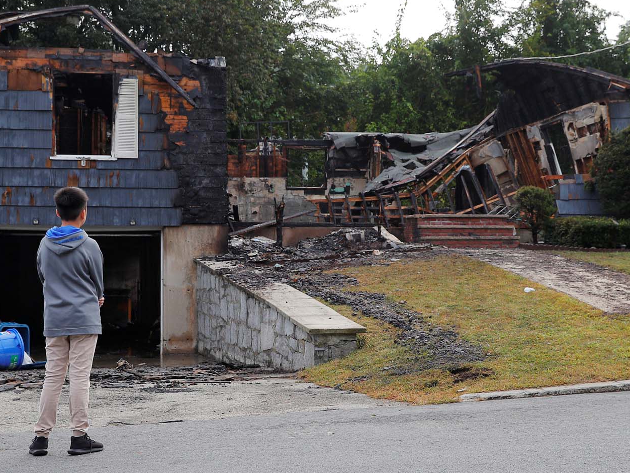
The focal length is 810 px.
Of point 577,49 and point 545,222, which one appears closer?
point 545,222

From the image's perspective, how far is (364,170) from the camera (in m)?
26.7

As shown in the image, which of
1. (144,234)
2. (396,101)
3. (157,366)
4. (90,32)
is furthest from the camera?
(396,101)

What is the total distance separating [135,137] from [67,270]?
11009 mm

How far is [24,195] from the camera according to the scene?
15.5 m

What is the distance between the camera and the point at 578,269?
13.7 meters

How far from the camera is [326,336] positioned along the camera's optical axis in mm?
9118

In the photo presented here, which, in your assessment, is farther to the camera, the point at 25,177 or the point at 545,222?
the point at 545,222

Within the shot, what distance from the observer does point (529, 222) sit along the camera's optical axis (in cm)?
1846

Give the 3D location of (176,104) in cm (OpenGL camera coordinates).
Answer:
(-277, 264, -1618)

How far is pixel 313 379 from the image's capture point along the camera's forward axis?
8.54 meters

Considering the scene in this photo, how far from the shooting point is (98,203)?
620 inches

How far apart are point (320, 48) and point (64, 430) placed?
33106 millimetres

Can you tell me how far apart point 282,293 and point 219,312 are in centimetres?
279

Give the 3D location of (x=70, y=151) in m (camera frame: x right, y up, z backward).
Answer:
(-6.25, 2.17, -20.66)

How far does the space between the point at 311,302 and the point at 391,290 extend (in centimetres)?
174

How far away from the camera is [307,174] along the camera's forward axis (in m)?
34.7

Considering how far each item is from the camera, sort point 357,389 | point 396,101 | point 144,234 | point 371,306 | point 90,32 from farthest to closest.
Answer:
1. point 396,101
2. point 90,32
3. point 144,234
4. point 371,306
5. point 357,389

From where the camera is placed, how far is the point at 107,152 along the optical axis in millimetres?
22819

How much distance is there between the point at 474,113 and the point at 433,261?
2020cm

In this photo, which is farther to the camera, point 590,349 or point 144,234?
point 144,234

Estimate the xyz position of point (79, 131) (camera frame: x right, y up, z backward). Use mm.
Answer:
(-6083, 2709, -20887)

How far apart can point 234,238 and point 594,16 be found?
81.2 ft
